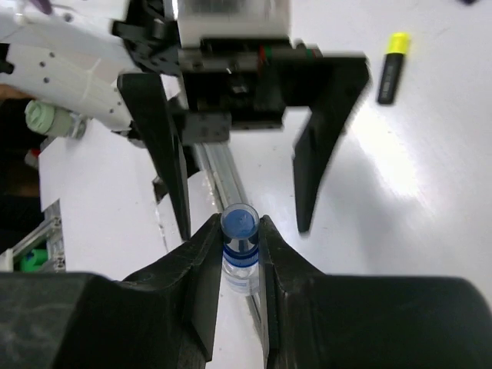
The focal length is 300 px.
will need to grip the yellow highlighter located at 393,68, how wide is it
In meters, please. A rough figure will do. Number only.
0.03
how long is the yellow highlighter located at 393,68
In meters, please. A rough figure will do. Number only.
0.11
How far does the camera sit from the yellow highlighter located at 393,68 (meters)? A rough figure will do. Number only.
0.43
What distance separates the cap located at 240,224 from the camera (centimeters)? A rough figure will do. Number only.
13
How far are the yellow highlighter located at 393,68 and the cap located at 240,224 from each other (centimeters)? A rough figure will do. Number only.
41
